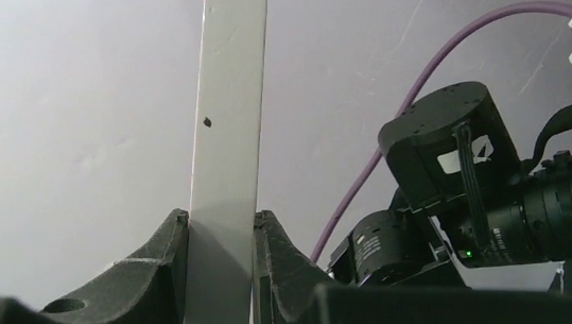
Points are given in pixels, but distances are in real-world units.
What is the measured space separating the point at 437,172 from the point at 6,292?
72.1 centimetres

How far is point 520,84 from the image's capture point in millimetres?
677

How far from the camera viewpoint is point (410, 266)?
296 millimetres

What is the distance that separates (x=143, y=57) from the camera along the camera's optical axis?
0.652 metres

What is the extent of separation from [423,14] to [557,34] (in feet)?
0.610

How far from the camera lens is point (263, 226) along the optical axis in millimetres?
124

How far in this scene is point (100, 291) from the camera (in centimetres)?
7.7

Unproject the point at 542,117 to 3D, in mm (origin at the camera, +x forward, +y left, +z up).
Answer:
(685, -363, 63)

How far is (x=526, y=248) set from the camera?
0.928 feet

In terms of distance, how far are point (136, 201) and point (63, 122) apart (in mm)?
161

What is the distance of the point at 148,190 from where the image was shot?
685 mm

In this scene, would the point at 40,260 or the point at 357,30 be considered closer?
the point at 357,30

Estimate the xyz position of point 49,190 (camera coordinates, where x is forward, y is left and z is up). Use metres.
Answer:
(0.682, 0.368, -0.045)

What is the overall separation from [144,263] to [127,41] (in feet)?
2.039

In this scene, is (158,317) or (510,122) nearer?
(158,317)

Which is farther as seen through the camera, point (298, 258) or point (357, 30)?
point (357, 30)

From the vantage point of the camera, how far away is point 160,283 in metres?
0.089

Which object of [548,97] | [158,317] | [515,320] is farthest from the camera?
[548,97]

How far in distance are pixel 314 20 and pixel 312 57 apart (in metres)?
0.051

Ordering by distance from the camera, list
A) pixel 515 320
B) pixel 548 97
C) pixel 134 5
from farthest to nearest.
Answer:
pixel 548 97 > pixel 134 5 > pixel 515 320

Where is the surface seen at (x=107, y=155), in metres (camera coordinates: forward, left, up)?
(0.675, 0.271, 0.010)

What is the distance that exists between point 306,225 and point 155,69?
0.320 metres

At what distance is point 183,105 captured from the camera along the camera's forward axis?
665mm
